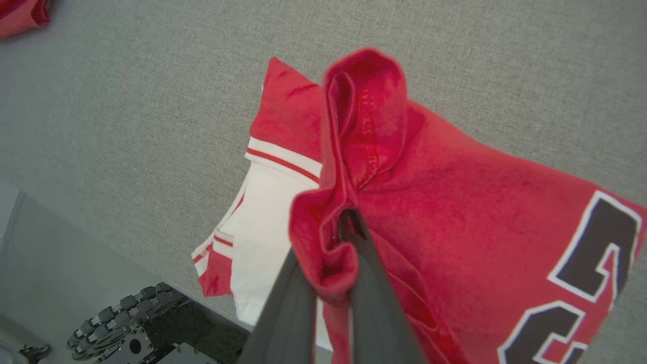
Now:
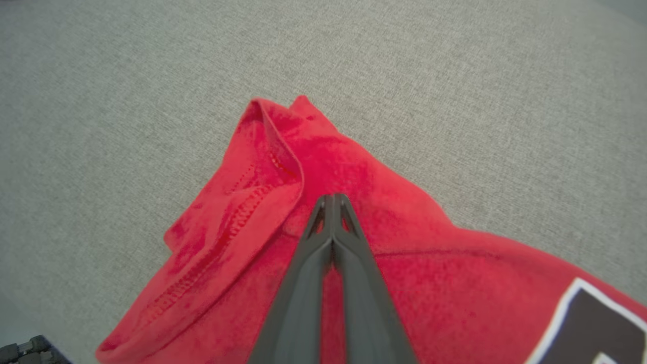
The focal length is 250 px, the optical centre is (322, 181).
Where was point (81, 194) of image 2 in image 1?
[145, 170]
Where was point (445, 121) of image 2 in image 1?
[407, 47]
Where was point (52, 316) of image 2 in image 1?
[150, 255]
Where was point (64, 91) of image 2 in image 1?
[109, 97]
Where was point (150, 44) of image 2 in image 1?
[157, 42]
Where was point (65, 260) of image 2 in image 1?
[148, 215]
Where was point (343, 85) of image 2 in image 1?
[314, 36]
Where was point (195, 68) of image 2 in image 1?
[196, 53]
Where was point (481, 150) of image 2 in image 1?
[441, 67]
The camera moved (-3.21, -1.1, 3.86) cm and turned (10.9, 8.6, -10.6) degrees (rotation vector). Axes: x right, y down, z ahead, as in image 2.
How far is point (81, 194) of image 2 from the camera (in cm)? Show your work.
In image 1: (145, 170)
Lens distortion: too large to triangulate
Estimated depth ≈ 14.9 cm
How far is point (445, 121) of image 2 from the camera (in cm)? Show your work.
In image 1: (407, 47)
Lens distortion: small
Corrected for the turn = (407, 47) rotated by (-10.9, -8.6, 10.6) degrees = (379, 119)
Shift in x = 379 - 445 = -66 px
Pixels from centre = 379 - 322 = 57 px
Depth = (focal length × move right - pixels from centre × move ahead) / shift = (250 × (-3.21) - 57 × 3.86) / (-66) = (-802.5 - 220.02) / (-66) = -1022.52 / (-66) = 15.5 cm
